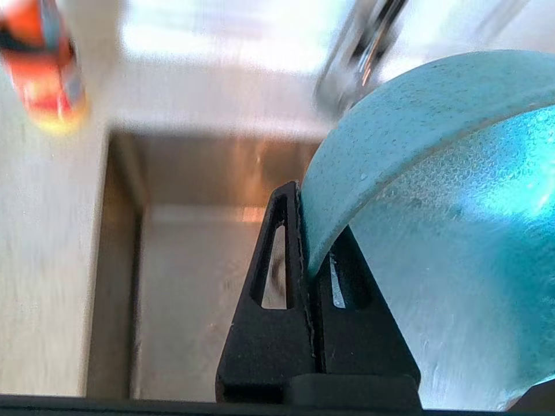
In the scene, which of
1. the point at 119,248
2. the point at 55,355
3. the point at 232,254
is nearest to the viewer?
the point at 55,355

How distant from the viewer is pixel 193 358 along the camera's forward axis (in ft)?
1.649

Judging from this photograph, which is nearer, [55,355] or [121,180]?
[55,355]

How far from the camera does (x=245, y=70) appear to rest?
475 mm

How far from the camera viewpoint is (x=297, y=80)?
1.603 ft

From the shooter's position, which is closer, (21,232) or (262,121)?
(21,232)

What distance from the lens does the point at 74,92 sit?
35.2cm

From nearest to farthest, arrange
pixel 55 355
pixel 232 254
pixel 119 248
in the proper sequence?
1. pixel 55 355
2. pixel 119 248
3. pixel 232 254

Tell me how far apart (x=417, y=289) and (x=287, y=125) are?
0.299 metres

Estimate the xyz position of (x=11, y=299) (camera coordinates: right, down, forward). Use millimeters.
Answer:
(-216, 74, 294)

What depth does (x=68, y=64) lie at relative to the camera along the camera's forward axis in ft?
1.075

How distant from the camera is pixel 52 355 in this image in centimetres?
28.5

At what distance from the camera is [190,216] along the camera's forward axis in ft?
1.901

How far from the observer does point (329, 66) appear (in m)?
0.478

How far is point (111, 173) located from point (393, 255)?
318 millimetres

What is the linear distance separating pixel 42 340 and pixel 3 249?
0.086 meters

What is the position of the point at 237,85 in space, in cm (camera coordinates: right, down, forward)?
(-4.8, -14.9, 45.8)

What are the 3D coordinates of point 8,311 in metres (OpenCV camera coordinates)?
(-0.216, 0.083, 0.290)

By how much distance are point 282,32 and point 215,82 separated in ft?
0.359

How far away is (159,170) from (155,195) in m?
0.065

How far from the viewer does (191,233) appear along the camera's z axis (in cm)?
57.2

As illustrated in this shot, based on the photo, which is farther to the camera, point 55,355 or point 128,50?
point 128,50

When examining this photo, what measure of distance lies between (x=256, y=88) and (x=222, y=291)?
0.288 metres
